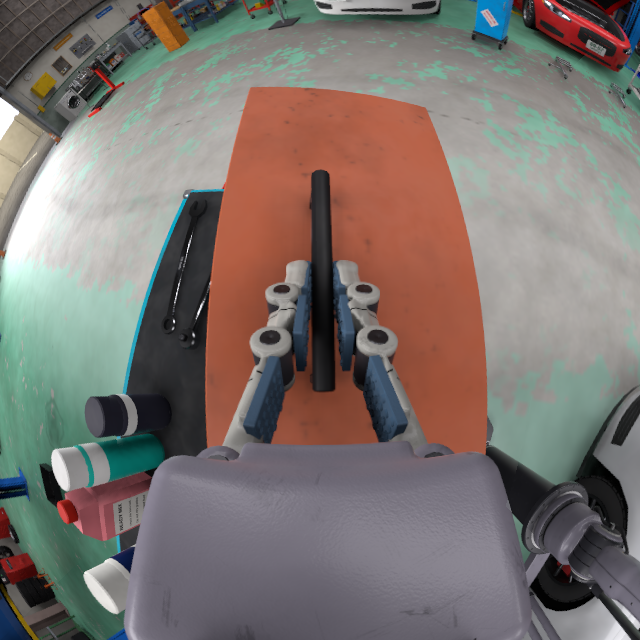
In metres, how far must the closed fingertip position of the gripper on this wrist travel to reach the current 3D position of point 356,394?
0.068

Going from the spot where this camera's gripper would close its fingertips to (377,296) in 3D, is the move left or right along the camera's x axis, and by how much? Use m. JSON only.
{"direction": "right", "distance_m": 0.024}

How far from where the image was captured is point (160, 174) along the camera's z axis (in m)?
1.992

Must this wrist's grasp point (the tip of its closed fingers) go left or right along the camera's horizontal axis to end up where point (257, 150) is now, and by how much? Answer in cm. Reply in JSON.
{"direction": "left", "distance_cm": 5.3}

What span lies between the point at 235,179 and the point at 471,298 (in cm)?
20.4

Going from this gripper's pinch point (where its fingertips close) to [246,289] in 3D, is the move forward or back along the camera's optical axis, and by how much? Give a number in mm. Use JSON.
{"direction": "forward", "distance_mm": 31}

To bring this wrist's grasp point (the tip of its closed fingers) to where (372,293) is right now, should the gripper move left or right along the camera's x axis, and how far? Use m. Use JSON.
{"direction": "right", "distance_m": 0.022}

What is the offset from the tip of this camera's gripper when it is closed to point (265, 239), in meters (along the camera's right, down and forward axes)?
(-0.038, -0.042, 0.039)

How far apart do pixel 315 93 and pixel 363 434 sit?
1.033ft

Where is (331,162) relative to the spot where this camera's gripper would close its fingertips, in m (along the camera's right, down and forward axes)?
(0.008, -0.116, 0.059)

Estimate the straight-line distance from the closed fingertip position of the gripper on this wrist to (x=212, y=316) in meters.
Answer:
0.075

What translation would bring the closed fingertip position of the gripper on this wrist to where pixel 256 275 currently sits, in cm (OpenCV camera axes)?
(-4.2, -1.6, 3.4)

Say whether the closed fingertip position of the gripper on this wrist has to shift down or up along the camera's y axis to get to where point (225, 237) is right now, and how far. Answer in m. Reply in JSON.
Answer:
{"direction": "up", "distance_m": 0.044}

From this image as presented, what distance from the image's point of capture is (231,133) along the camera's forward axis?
1880 millimetres

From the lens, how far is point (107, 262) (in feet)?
6.349

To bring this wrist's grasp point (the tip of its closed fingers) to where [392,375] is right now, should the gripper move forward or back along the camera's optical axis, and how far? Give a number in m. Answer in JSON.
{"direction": "back", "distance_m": 0.056}

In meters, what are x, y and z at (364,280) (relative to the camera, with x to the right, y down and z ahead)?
(0.030, -0.026, 0.181)

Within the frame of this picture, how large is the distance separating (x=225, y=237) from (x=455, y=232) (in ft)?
0.587

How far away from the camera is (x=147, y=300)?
0.483 metres

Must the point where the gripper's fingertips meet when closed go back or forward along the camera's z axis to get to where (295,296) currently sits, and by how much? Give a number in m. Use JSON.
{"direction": "back", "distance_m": 0.020}
